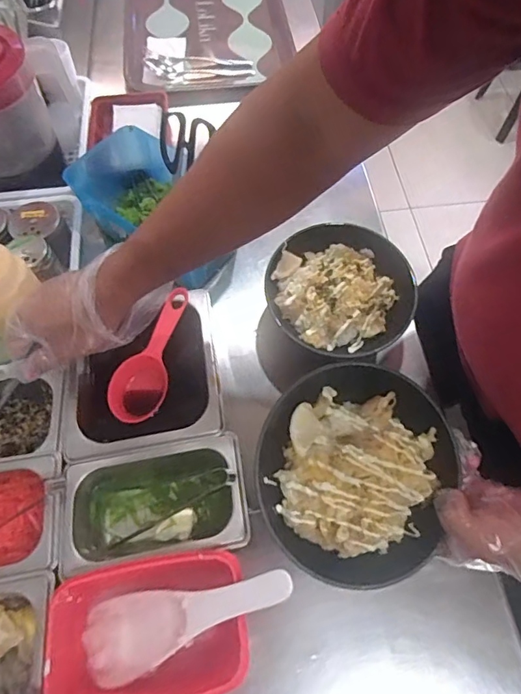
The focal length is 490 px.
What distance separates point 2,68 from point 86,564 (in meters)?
0.532

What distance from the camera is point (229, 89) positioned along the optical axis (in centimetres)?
81.2

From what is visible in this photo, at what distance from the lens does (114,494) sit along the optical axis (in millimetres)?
561

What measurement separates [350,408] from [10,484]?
36.2 centimetres

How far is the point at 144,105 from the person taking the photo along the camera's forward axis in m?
0.774

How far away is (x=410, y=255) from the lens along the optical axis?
1.689m

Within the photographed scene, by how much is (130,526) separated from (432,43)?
0.517 m

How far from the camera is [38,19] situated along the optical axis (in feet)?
2.250

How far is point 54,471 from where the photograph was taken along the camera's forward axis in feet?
1.746

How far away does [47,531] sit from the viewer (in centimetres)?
51.2

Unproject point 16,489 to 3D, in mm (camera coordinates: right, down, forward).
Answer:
(-249, 137, 563)

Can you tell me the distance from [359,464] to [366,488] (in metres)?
0.022

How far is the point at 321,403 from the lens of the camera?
1.607 ft

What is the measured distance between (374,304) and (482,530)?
0.272m

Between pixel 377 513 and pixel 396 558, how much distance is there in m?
0.046

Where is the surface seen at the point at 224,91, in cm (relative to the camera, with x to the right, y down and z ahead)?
(-6.1, -45.6, 80.9)

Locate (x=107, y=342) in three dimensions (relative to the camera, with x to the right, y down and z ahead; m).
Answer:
(-0.143, -0.011, 0.485)

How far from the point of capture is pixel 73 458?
1.749 ft
